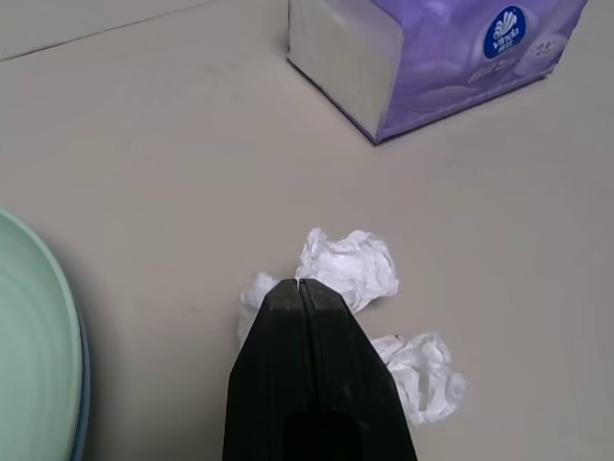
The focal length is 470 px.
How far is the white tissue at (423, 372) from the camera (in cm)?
11.1
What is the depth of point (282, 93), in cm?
26.8
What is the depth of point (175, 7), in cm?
33.6
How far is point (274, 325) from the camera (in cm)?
9.4
